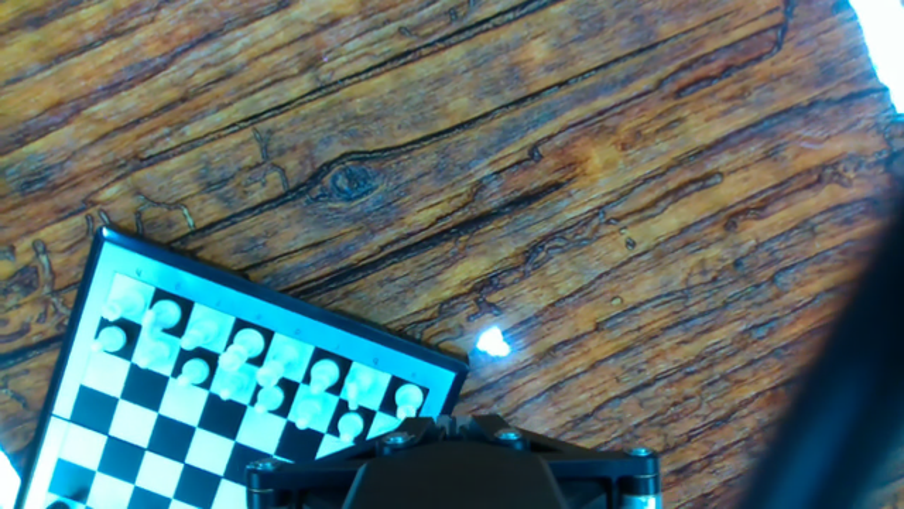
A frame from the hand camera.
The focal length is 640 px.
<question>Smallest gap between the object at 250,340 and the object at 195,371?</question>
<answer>about 0.8in</answer>
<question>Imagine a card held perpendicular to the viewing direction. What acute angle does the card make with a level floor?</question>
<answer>about 9 deg</answer>
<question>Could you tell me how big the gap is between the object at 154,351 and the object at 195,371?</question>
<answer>about 0.4in</answer>
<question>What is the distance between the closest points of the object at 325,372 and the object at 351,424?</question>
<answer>about 0.8in</answer>
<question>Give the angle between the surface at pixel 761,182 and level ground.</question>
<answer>about 0 deg</answer>
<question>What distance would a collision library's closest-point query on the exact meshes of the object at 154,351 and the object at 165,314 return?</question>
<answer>about 0.4in</answer>
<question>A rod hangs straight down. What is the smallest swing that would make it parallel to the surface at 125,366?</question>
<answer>about 88 deg</answer>
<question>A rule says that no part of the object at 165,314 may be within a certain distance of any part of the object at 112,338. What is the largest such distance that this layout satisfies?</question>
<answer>about 0.8in</answer>
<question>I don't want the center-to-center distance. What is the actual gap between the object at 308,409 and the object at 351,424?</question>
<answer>about 0.4in</answer>
